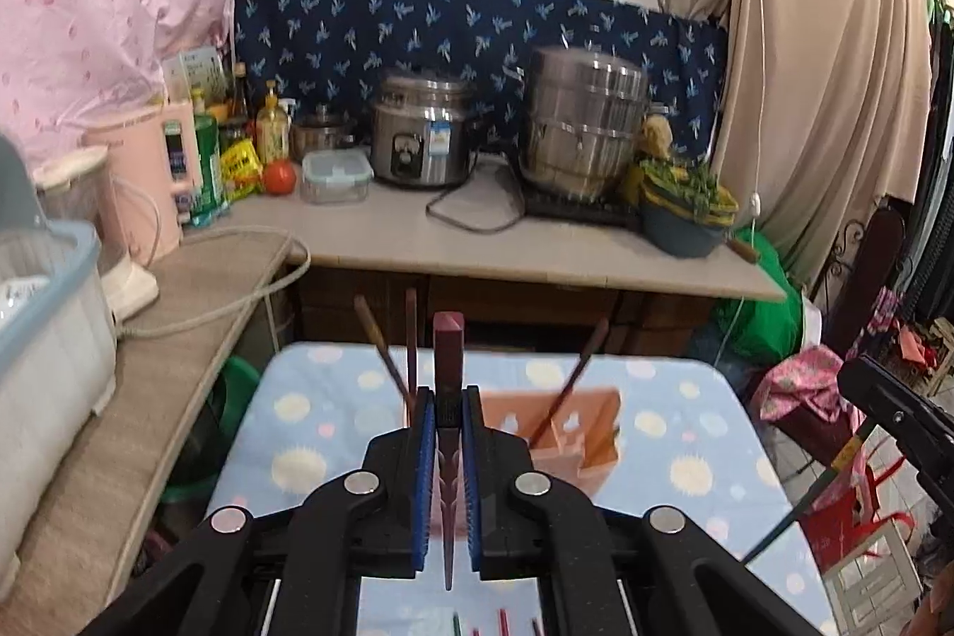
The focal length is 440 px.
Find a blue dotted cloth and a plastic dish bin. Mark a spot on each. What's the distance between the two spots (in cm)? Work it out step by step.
Blue dotted cloth: at (691, 453), depth ≈ 46.4 cm
Plastic dish bin: at (330, 175), depth ≈ 87.3 cm
Difference in the image plane ≈ 71.4 cm
Depth difference = 87.3 - 46.4 = 40.9 cm
Straight-line distance = √(difference in the image plane² + depth difference²) = √(71.4² + 40.9²) = 82.3 cm
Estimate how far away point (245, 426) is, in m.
0.464
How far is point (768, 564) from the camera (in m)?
0.313
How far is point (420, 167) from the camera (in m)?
0.953
